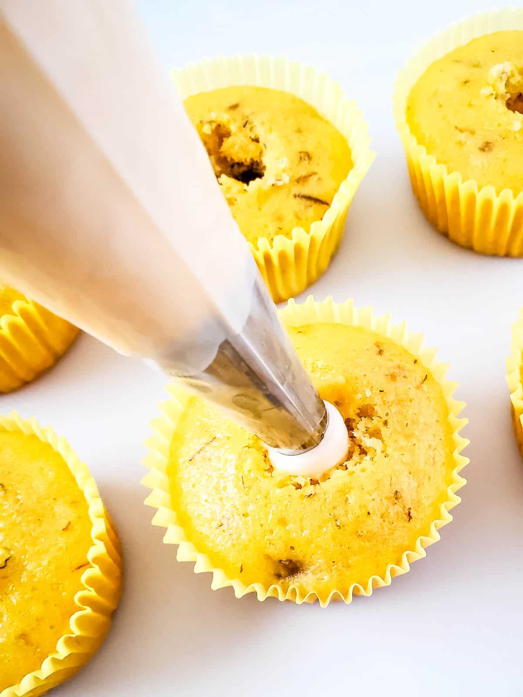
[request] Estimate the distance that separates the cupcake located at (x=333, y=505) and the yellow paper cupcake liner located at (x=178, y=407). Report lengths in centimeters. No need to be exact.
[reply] 5 centimeters
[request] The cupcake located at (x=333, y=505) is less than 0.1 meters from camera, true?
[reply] No
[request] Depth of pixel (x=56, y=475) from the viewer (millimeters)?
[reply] 238 millimeters
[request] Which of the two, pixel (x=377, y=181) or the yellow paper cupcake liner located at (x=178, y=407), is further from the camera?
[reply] Pixel (x=377, y=181)
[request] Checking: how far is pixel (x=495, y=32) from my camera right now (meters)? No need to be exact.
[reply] 0.28 meters
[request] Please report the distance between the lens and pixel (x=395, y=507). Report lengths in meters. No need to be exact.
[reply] 0.22 meters
